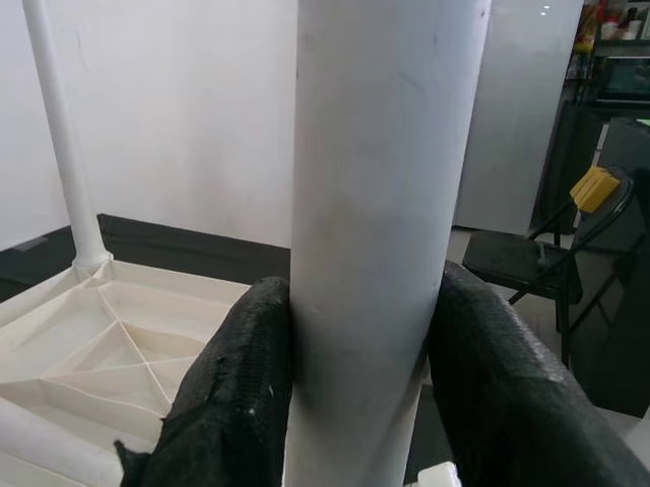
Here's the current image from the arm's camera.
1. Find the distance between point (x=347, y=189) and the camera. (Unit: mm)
67
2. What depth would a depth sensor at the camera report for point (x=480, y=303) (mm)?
74
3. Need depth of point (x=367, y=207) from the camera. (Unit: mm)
67
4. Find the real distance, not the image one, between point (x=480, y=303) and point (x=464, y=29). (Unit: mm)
45
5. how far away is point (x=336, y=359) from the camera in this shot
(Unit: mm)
79
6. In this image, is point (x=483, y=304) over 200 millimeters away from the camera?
No.
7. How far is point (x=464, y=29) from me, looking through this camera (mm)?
62
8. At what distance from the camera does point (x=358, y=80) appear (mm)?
62
